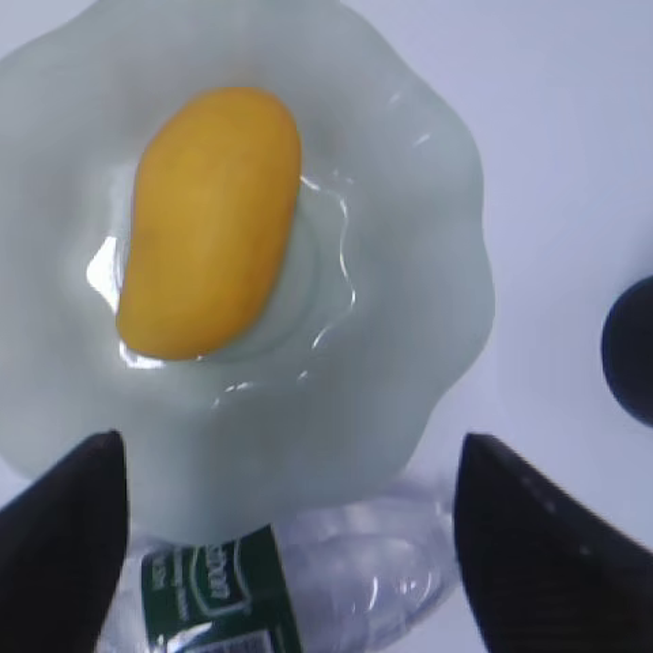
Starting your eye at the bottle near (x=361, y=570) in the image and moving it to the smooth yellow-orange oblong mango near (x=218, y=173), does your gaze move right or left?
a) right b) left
b) left
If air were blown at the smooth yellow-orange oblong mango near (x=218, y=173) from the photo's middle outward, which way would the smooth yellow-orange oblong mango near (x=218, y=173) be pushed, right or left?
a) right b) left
b) left
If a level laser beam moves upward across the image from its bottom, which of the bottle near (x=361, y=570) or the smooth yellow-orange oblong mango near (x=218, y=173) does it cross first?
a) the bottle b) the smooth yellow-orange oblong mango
a) the bottle
